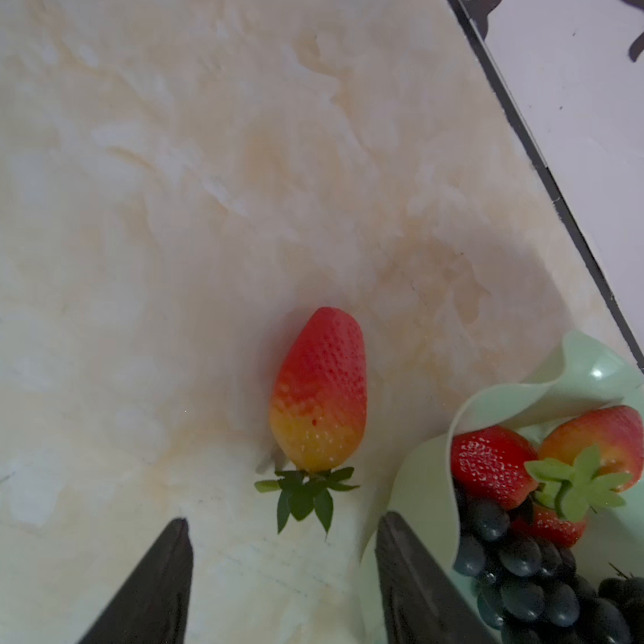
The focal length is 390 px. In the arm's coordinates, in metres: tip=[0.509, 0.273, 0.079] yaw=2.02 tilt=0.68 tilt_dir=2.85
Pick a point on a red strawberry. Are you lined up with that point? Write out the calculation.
Red strawberry: at (491, 453)
Spot straight below the gripper: (202, 460)
Gap right in the image ≈ 0.135 m
Gap up in the image ≈ -0.011 m
Image right, in the arm's axes = (cos(yaw), sin(yaw)) = (cos(2.02), sin(2.02)) = (-0.434, 0.901)
Image up, in the arm's axes = (-sin(yaw), cos(yaw)) = (-0.901, -0.434)
Move = gap right × image right + gap up × image up = 0.135 × (-0.434, 0.901) + (-0.011) × (-0.901, -0.434) = (-0.049, 0.126) m
Goal = tip + move = (0.509, 0.273) + (-0.049, 0.126) = (0.460, 0.399) m
Distance to move = √((-0.049)² + 0.126²) = 0.135 m
Lined up (within 0.02 m)? 0.135 ≥ 0.02, so no
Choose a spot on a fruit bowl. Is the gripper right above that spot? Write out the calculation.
Fruit bowl: at (583, 380)
Spot straight below the gripper: (202, 460)
Gap right in the image ≈ 0.158 m
Gap up in the image ≈ 0.025 m
Image right, in the arm's axes = (cos(yaw), sin(yaw)) = (cos(2.02), sin(2.02)) = (-0.434, 0.901)
Image up, in the arm's axes = (-sin(yaw), cos(yaw)) = (-0.901, -0.434)
Move = gap right × image right + gap up × image up = 0.158 × (-0.434, 0.901) + 0.025 × (-0.901, -0.434) = (-0.091, 0.132) m
Goal = tip + move = (0.509, 0.273) + (-0.091, 0.132) = (0.418, 0.405) m
Distance to move = √((-0.091)² + 0.132²) = 0.160 m
Lined up (within 0.02 m)? 0.160 ≥ 0.02, so no
